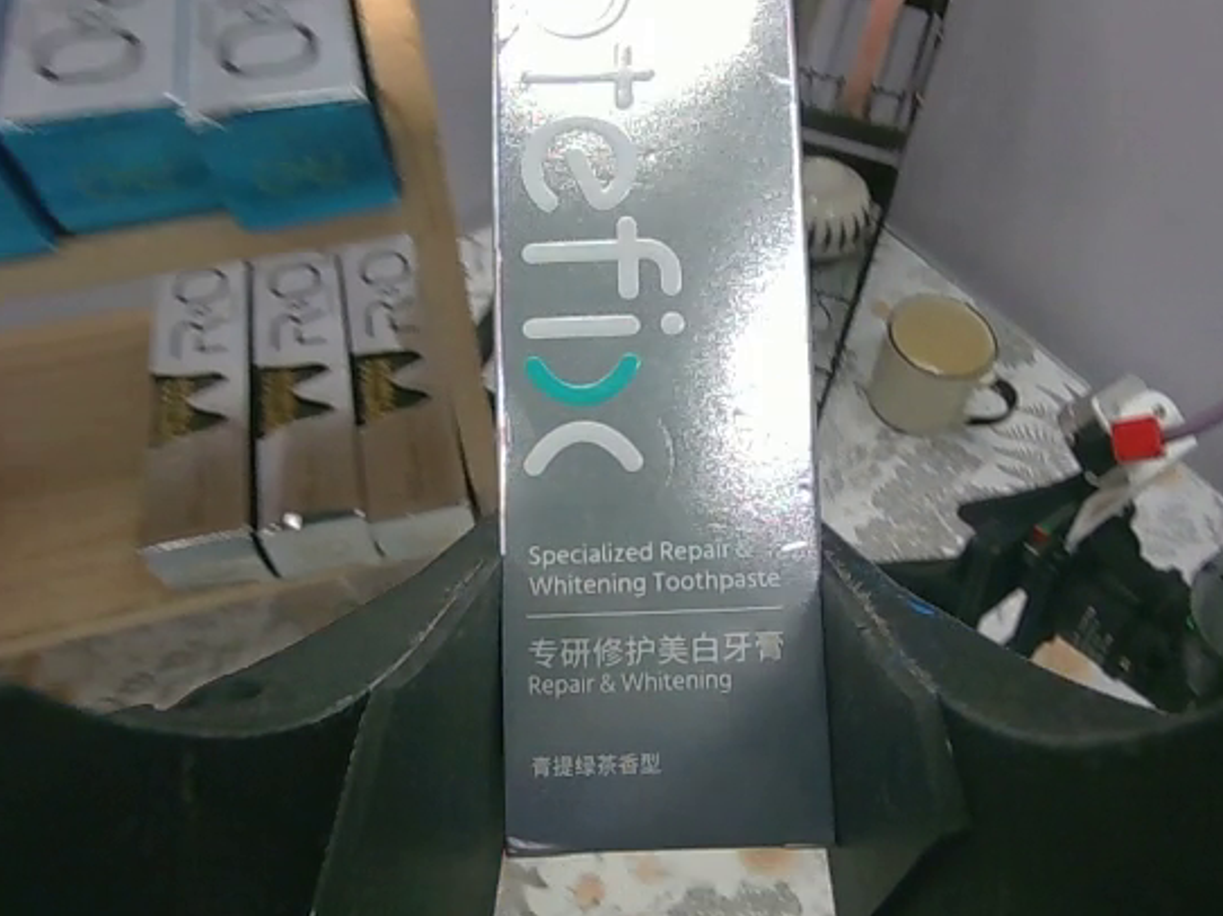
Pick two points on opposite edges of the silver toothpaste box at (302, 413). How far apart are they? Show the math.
Actual size ≈ 4.7 cm
Edge pixels: (255, 420), (354, 406)
Size in pixels = √((354 - 255)² + (420 - 406)²) = 100 px
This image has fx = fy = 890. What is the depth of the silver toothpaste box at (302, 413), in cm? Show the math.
Distance from the camera = focal length × actual size / size in pixels = 890 × 4.7 / 100 = 41.8 cm
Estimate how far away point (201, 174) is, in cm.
25.1
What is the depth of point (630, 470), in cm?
11.8
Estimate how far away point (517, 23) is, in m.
0.126
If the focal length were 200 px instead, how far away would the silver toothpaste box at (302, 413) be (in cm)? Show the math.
Distance from the camera = focal length × actual size / size in pixels = 200 × 4.7 / 100 = 9.4 cm
